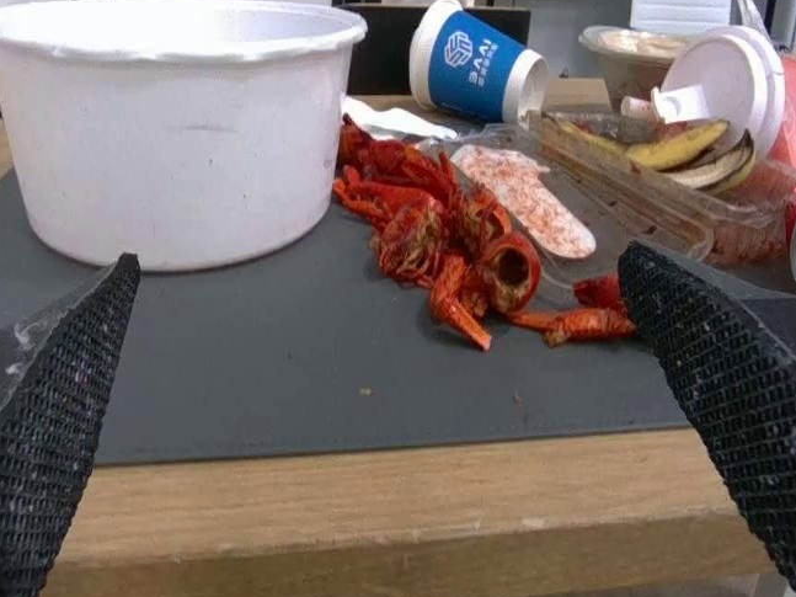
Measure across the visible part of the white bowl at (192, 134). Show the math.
Actual size ≈ 17.3 cm
Edge pixels: (8, 131), (337, 137)
Apparent size = √((337 - 8)² + (137 - 131)²) = 329 px
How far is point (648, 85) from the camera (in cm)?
50.7
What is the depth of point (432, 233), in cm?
32.1
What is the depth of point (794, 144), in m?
0.427
